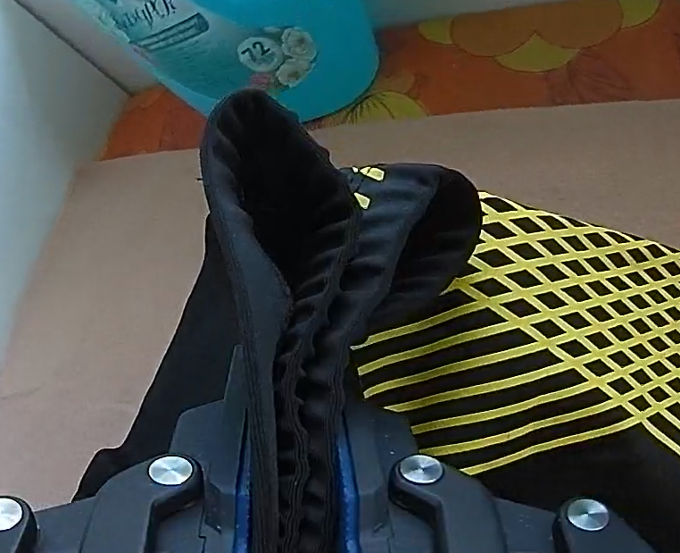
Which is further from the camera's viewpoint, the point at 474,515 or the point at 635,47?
the point at 635,47

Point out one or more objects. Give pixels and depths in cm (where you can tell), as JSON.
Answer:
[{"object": "ribbed black waistband", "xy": [309, 286]}, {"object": "orange floral cloth", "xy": [550, 54], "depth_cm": 27.3}]

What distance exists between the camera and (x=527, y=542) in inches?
2.86

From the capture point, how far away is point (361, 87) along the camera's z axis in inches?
12.94

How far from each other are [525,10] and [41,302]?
0.428 m

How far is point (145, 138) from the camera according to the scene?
1.482 ft

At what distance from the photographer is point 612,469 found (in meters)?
0.129

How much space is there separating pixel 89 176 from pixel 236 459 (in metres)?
0.450

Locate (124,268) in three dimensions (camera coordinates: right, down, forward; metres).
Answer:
(-0.154, -0.004, 0.373)

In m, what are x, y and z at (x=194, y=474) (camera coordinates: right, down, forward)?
(-0.022, 0.032, 0.081)

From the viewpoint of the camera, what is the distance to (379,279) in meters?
0.106

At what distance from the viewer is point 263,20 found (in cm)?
27.3

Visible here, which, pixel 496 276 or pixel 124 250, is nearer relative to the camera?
pixel 496 276

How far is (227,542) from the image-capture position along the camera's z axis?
2.87 inches

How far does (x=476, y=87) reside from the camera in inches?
11.43

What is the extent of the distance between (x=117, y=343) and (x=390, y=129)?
221 mm

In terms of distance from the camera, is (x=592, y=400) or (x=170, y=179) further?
(x=170, y=179)

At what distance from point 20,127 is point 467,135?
385mm
